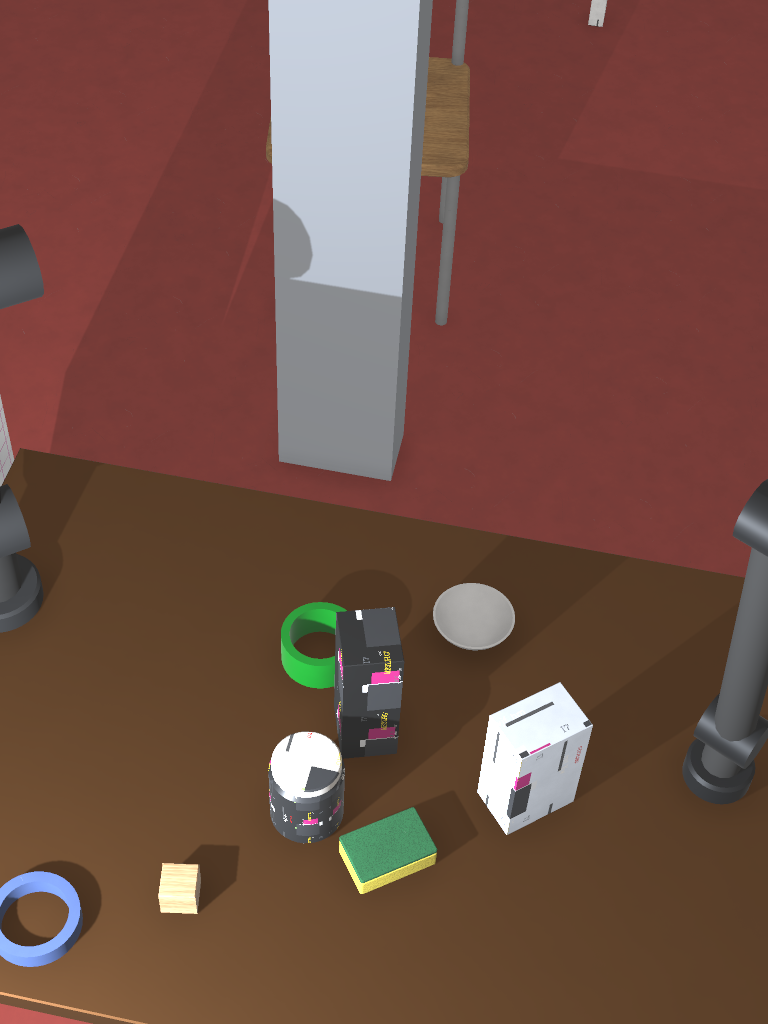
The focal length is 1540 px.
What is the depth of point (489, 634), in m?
1.959
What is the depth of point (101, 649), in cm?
192.6
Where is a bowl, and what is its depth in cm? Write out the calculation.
Location: (473, 616)
Endpoints: (433, 616), (514, 616)
Apparent size = 514 − 433 = 81 px
Physical size ≈ 10.3 cm
Depth = focal length × physical size ÷ apparent size = 1540 × 10.3 ÷ 81 = 195.8 cm
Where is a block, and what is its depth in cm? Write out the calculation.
Location: (179, 888)
Endpoints: (178, 912), (180, 864)
Apparent size = √((180 − 178)² + (912 − 864)²) = 48 px
Physical size ≈ 5.2 cm
Depth = focal length × physical size ÷ apparent size = 1540 × 5.2 ÷ 48 = 166.8 cm
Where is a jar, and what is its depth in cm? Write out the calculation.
Location: (306, 787)
Endpoints: (307, 731), (307, 842)
Apparent size = 842 − 731 = 111 px
Physical size ≈ 13.2 cm
Depth = focal length × physical size ÷ apparent size = 1540 × 13.2 ÷ 111 = 183.1 cm
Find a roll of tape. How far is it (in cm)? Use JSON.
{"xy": [301, 627], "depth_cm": 193.5}
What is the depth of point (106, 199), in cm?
390.9
